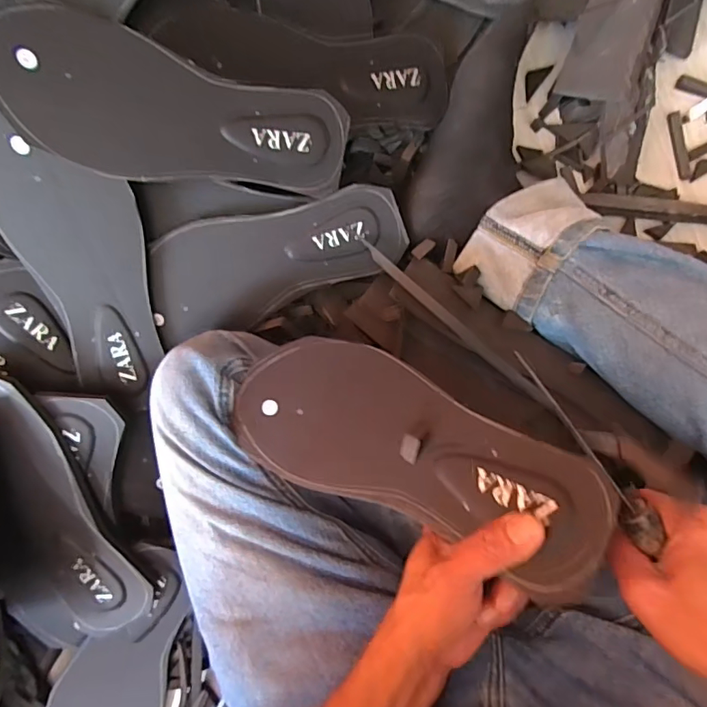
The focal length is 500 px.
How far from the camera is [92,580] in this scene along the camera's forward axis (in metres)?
0.438

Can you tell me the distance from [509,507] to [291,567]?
16.9 cm

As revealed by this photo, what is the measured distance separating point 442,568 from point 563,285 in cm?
24.1

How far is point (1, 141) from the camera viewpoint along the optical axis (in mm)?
354

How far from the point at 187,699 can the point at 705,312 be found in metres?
0.555

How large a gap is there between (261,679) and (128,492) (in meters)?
0.223

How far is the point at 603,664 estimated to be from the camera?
332mm

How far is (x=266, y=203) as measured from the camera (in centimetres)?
42.3

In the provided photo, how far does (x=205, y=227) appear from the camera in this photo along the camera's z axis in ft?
1.399

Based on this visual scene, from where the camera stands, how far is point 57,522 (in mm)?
432

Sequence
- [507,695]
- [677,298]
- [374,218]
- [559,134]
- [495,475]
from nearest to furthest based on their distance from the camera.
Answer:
[495,475]
[507,695]
[677,298]
[374,218]
[559,134]

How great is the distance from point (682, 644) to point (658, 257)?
0.273m

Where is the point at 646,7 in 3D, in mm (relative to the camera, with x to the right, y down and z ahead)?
(251, -297, 433)

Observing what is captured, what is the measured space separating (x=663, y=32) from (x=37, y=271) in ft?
1.885

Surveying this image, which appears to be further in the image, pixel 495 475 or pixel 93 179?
pixel 93 179

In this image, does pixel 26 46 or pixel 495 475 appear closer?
pixel 495 475

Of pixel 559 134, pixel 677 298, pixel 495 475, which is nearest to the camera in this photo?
pixel 495 475

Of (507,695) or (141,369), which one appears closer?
(507,695)

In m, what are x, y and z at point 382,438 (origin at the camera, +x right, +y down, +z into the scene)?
(0.019, 0.056, 0.328)

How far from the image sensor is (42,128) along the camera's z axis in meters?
0.351

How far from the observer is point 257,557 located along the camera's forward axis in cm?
36.1

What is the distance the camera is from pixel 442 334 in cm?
43.2

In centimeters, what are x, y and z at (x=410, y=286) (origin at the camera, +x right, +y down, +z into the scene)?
(4.8, -5.6, 42.4)
